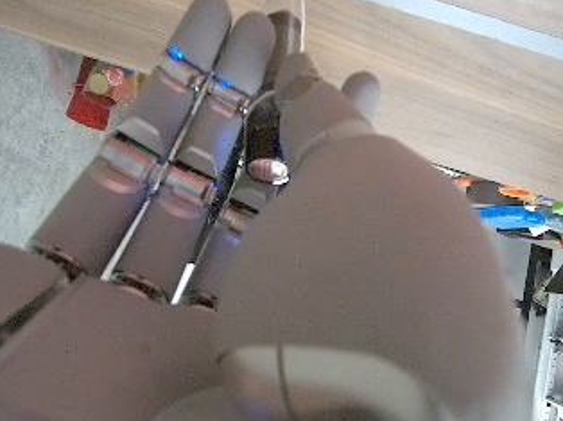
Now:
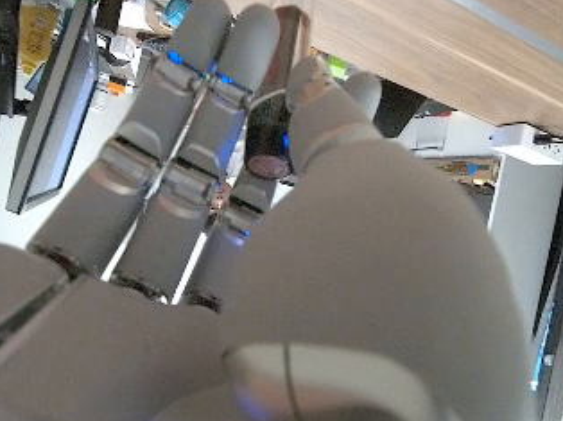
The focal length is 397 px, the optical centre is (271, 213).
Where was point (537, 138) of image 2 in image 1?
out of view
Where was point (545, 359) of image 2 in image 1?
out of view
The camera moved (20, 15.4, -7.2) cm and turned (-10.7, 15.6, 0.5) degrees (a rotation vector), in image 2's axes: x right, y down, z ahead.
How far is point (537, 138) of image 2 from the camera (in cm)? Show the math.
Same point in image 1: out of view, so can't triangulate
Depth by eye ≈ 80.5 cm
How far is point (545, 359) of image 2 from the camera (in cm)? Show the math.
Same point in image 1: out of view, so can't triangulate
Depth by eye ≈ 190.5 cm
